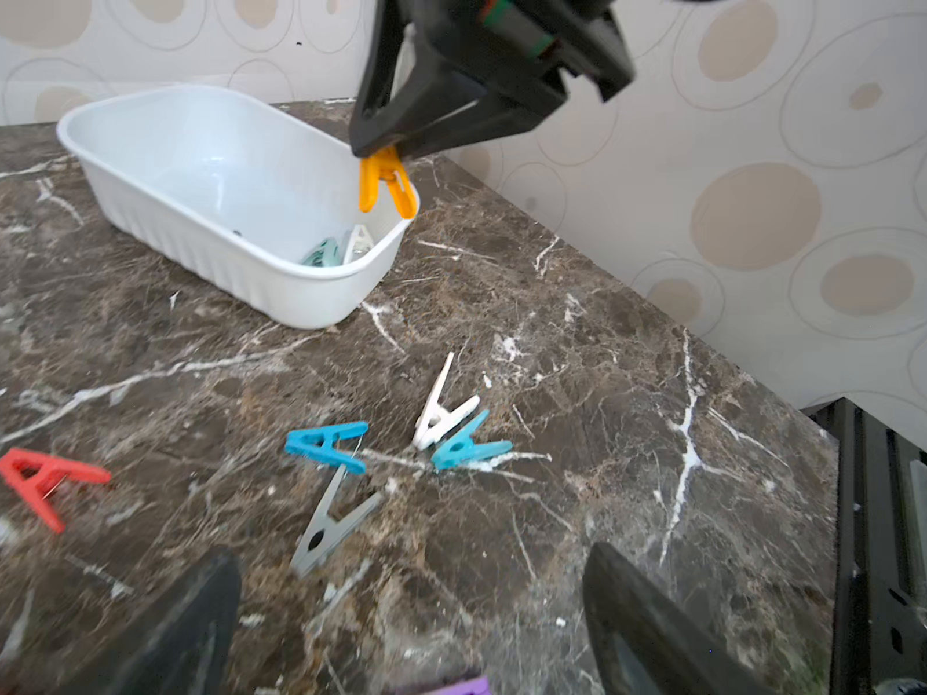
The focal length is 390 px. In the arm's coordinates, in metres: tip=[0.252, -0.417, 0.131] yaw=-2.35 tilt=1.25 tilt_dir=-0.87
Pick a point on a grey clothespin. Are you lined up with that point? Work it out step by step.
Grey clothespin: at (334, 523)
Spot straight below the gripper: (342, 652)
Gap right in the picture ≈ -0.012 m
Gap up in the picture ≈ 0.048 m
Picture right, in the arm's axes = (cos(yaw), sin(yaw)) = (cos(-2.35), sin(-2.35)) = (-0.703, -0.711)
Picture up, in the arm's axes = (-sin(yaw), cos(yaw)) = (0.711, -0.703)
Move = gap right × picture right + gap up × picture up = -0.012 × (-0.703, -0.711) + 0.048 × (0.711, -0.703) = (0.043, -0.025) m
Target = tip + move = (0.252, -0.417) + (0.043, -0.025) = (0.295, -0.442) m
Length of the move = √(0.043² + (-0.025)²) = 0.050 m
Lined up (within 0.02 m)? 0.050 ≥ 0.02, so no
